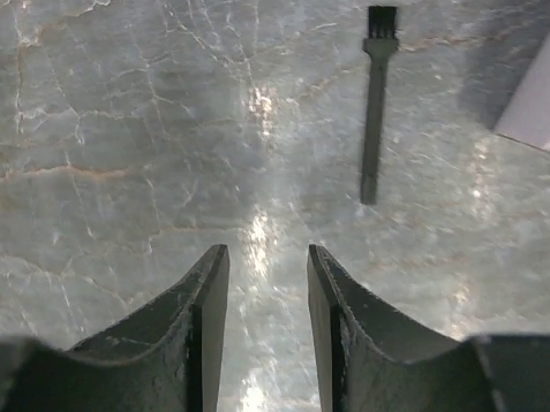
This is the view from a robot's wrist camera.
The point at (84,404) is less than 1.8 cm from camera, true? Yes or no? no
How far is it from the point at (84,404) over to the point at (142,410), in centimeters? about 1.1 cm
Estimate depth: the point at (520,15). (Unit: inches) about 6.5 in
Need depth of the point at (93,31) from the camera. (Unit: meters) about 0.201 m
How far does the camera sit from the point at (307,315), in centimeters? about 21.4 cm
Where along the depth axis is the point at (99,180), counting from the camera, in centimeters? about 21.9 cm
